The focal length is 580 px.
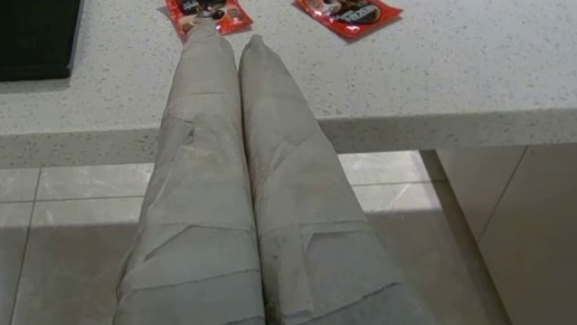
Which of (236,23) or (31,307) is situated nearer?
(236,23)

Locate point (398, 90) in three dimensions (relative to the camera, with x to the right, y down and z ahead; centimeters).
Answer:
(8.1, -5.6, 45.5)

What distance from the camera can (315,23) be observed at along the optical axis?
19.84 inches

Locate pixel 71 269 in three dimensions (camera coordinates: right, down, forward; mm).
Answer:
(-481, 240, 1268)

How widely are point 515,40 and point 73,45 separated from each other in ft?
1.190

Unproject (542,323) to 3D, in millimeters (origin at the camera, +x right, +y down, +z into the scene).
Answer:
(433, 275, 1131)

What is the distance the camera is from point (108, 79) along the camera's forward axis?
438 millimetres

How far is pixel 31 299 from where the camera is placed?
1213 millimetres

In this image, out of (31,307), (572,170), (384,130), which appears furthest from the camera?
(31,307)

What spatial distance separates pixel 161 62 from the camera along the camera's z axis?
45.8 centimetres

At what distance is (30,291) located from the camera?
1224 mm

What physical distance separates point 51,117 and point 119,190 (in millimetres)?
1032

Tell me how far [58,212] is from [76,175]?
0.115 meters

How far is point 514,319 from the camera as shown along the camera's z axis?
3.977 ft

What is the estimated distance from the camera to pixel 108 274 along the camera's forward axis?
126.6 cm

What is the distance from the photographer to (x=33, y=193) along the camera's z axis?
137.3 centimetres

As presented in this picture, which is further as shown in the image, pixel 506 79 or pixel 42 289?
pixel 42 289

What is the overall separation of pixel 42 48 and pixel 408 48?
30.2 cm

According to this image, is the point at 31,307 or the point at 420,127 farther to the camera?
the point at 31,307

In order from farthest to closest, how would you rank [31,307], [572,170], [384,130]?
[31,307] > [572,170] > [384,130]

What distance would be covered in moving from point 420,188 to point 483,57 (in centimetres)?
105.1

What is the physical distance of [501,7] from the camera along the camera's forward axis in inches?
21.19

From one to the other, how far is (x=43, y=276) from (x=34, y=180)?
26.8cm
